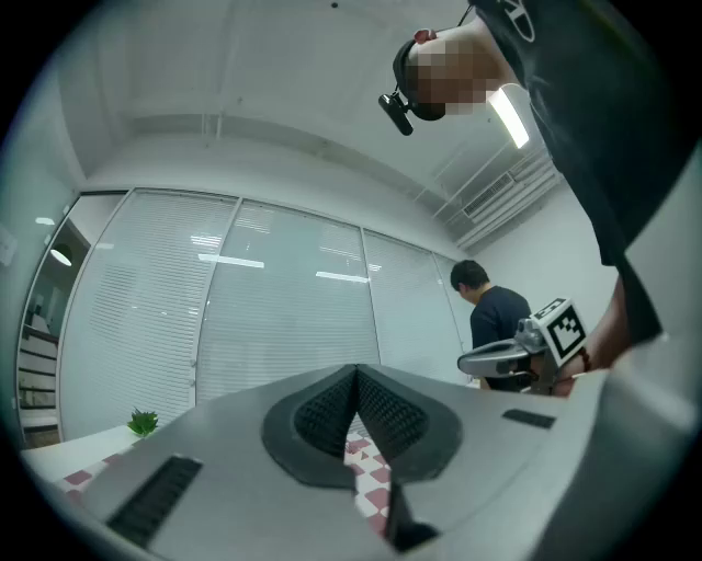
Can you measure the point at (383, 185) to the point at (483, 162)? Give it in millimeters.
1817 mm
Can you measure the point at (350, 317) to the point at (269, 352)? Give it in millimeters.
580 mm
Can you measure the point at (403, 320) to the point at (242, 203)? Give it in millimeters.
1657 mm
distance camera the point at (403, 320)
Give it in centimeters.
141.0 cm
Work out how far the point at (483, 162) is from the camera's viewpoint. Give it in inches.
77.9 in
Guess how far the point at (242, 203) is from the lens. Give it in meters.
1.091 m
